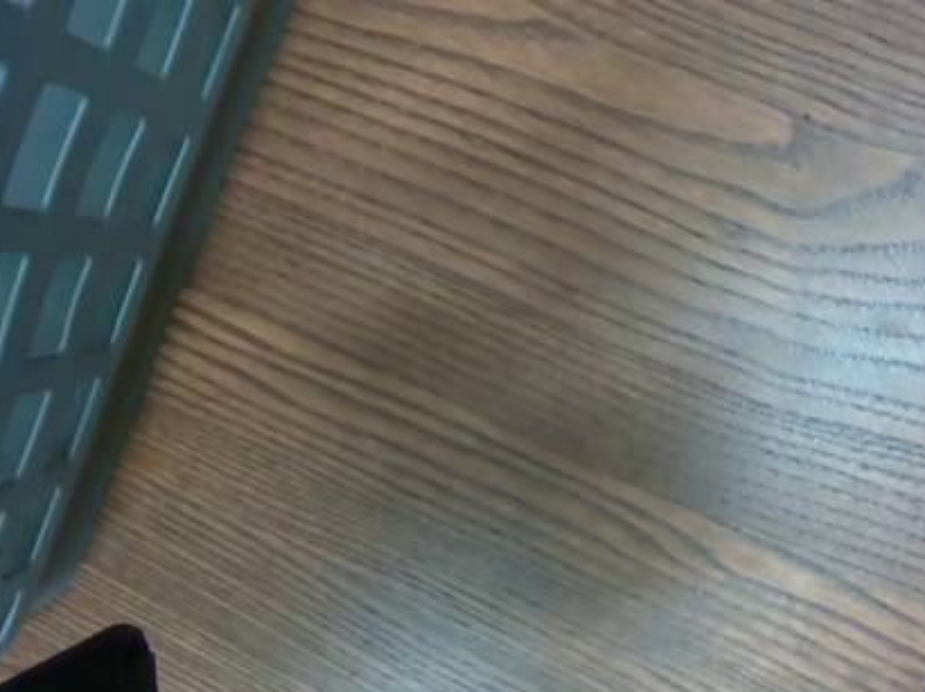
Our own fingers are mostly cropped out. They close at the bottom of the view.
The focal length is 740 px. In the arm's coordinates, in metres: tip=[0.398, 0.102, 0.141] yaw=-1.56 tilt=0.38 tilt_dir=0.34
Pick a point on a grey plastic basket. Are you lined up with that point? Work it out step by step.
Grey plastic basket: pixel (21, 122)
Where the gripper would land: (585, 467)
Gap right in the image: about -0.105 m
Gap up in the image: about 0.083 m
Image right, in the arm's axes = (cos(yaw), sin(yaw)) = (cos(-1.56), sin(-1.56)) = (0.011, -1.000)
Image up, in the arm's axes = (-sin(yaw), cos(yaw)) = (1.000, 0.011)
Move = gap right * image right + gap up * image up = -0.105 * (0.011, -1.000) + 0.083 * (1.000, 0.011) = (0.082, 0.106) m
Target = tip + move = (0.398, 0.102) + (0.082, 0.106) = (0.480, 0.208) m
Distance to move = sqrt(0.082^2 + 0.106^2) = 0.134 m
Lined up (within 0.02 m)? 0.134 >= 0.02, so no
